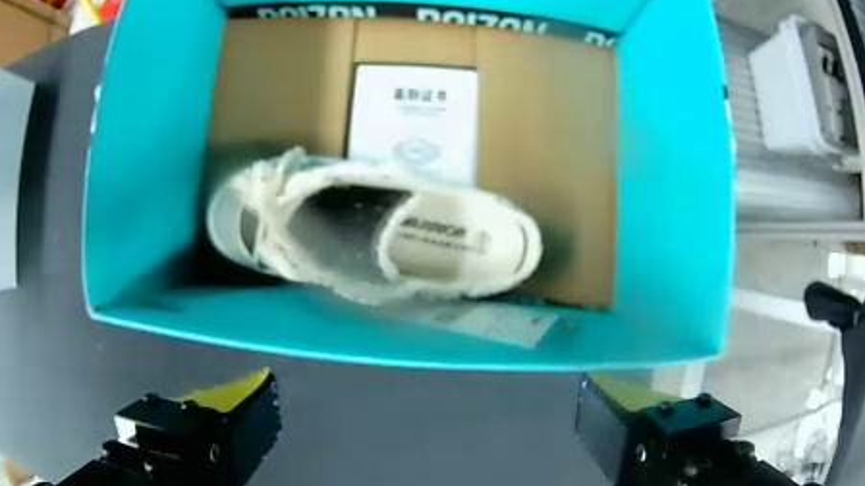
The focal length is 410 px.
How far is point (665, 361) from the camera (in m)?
0.194
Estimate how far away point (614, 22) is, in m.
0.301
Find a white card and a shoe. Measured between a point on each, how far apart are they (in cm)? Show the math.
White card: pixel (412, 112), depth ≈ 34.5 cm
Shoe: pixel (350, 222), depth ≈ 29.6 cm
Gap across the image ≈ 10.7 cm
Depth gap = 34.5 - 29.6 = 4.9 cm
Straight-line distance = √(gap across the image² + depth gap²) = √(10.7² + 4.9²) = 11.8 cm
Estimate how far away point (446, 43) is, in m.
0.342
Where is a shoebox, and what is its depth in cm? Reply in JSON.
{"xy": [244, 31], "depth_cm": 33.5}
